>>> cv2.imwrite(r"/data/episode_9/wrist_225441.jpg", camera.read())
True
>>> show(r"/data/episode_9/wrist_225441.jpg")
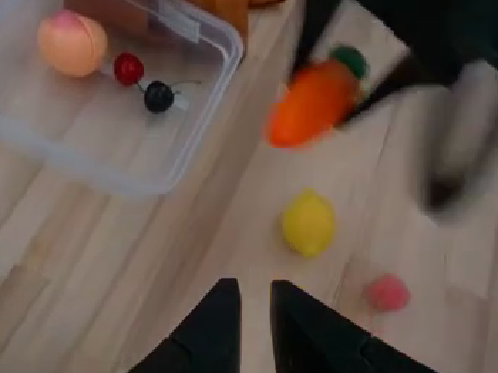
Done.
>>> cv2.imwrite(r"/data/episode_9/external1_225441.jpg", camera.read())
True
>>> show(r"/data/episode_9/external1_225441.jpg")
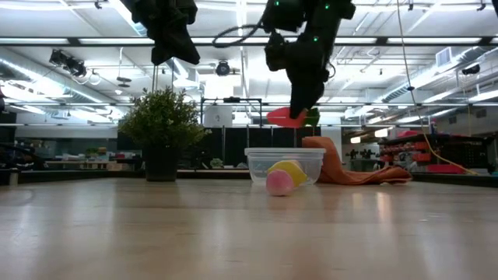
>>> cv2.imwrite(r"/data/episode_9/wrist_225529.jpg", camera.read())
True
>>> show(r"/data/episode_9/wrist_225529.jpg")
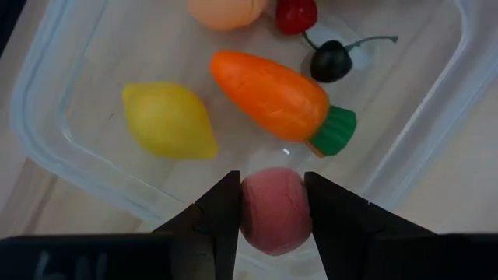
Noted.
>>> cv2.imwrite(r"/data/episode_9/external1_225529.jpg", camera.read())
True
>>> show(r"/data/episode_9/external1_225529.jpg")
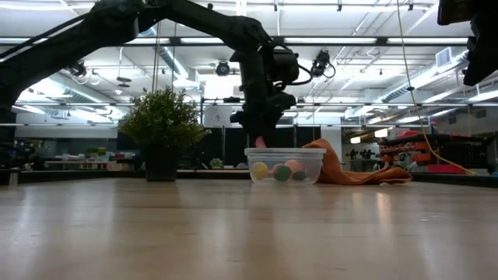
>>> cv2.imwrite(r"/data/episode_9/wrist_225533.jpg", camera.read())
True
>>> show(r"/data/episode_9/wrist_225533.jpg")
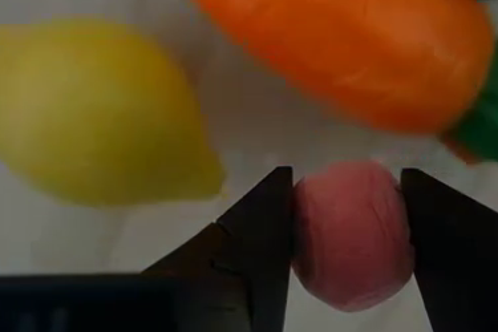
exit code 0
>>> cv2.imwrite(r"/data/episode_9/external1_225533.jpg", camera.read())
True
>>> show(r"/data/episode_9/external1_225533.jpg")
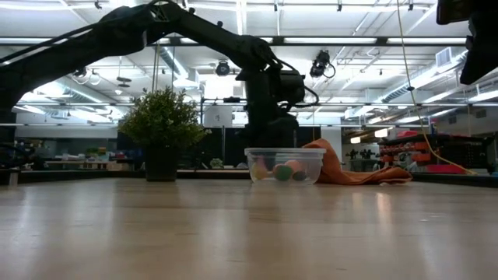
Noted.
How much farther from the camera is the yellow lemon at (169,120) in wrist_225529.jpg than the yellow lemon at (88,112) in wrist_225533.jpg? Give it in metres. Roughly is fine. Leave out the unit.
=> 0.05
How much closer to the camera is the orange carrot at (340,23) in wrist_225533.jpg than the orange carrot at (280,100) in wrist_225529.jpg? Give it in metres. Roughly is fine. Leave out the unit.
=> 0.05
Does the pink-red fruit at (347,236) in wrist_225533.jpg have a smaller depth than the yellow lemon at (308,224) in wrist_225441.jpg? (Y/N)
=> Y.
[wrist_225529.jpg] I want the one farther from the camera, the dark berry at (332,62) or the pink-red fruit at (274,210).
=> dark berry
